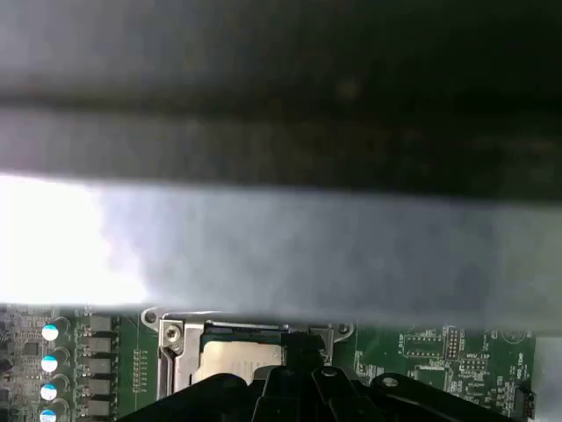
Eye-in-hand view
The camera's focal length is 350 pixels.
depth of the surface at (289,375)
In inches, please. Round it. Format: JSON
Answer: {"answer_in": 4}
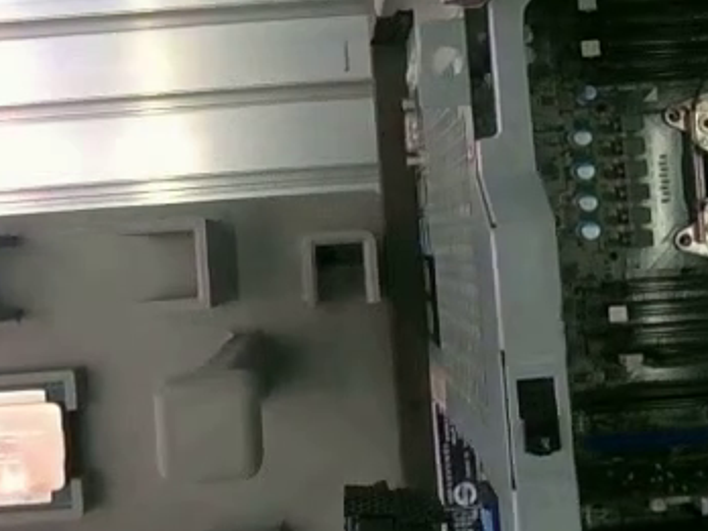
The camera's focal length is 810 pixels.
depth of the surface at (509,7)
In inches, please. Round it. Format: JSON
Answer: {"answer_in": 9}
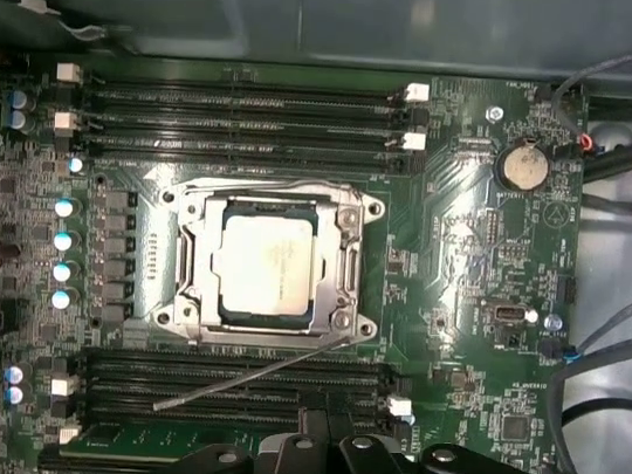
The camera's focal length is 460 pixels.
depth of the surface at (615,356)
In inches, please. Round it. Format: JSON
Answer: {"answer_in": 7}
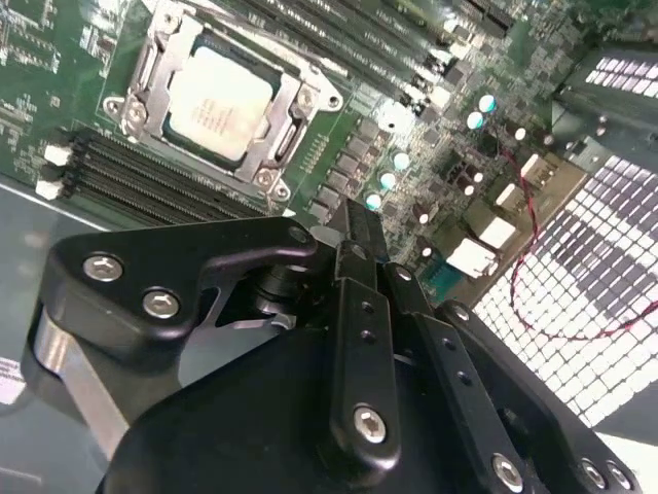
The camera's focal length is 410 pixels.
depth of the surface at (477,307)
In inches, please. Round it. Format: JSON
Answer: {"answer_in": 9}
